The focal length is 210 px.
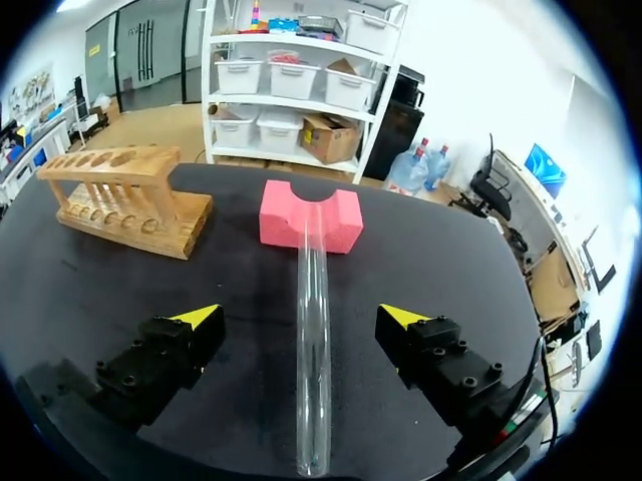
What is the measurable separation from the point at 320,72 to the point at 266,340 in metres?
1.47

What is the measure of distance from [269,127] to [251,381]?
1.39 m

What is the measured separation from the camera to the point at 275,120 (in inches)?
49.78

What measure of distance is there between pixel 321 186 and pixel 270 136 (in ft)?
4.02

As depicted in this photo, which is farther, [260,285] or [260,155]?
[260,155]

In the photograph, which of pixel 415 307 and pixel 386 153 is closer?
pixel 415 307

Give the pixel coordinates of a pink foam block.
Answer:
[310, 215]

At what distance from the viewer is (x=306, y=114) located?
1313 mm

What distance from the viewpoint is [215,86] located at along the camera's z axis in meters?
1.19

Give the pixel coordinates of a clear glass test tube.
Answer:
(312, 331)

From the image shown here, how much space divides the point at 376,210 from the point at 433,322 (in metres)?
0.18

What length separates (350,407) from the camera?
0.10m

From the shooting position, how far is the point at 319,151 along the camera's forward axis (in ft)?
4.51

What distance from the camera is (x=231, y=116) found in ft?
4.12

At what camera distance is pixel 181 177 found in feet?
0.73

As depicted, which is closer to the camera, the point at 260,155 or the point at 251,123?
the point at 251,123

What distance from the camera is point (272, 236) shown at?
0.17m

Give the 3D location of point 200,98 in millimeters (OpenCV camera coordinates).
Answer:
(-1645, -2075, 2459)

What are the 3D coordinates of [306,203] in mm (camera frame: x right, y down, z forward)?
(-1, -27, 190)
